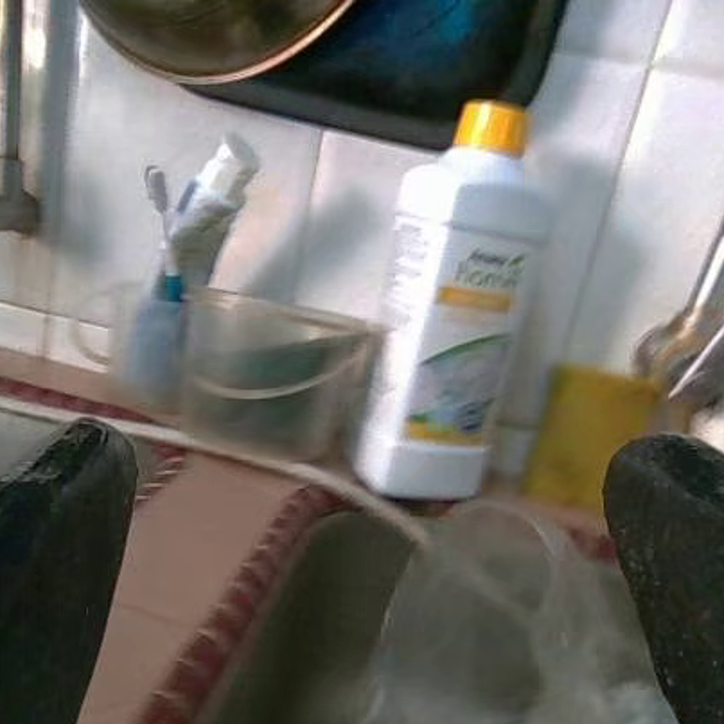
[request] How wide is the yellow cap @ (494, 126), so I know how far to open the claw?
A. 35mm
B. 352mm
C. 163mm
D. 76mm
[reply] A. 35mm
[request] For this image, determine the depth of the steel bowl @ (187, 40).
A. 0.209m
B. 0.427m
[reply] B. 0.427m
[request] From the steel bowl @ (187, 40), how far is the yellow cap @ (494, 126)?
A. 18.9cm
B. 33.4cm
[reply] A. 18.9cm
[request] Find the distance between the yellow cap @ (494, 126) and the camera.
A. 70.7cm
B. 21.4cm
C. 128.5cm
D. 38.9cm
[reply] D. 38.9cm
